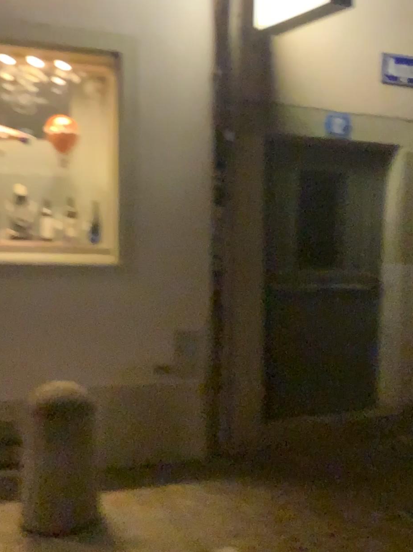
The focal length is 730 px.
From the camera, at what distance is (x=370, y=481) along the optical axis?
4.18 metres

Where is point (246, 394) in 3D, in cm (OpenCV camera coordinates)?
(26, 79, 486)

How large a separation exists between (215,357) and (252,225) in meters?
0.89

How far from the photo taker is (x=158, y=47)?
443 cm

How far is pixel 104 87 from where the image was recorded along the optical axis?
4.42m

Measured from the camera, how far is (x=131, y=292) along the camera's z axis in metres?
4.44

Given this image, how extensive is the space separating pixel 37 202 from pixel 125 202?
718mm

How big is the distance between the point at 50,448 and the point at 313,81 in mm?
2894

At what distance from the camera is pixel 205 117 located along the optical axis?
180 inches

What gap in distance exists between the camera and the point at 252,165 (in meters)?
4.76

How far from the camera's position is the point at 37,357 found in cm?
430

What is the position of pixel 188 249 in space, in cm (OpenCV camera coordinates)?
(-11, -17, 457)

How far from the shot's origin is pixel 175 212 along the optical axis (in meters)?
4.52

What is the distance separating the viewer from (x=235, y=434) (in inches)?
189

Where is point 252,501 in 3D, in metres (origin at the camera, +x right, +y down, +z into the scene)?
(0.25, 1.19, 3.87)

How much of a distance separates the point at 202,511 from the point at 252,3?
9.54 feet
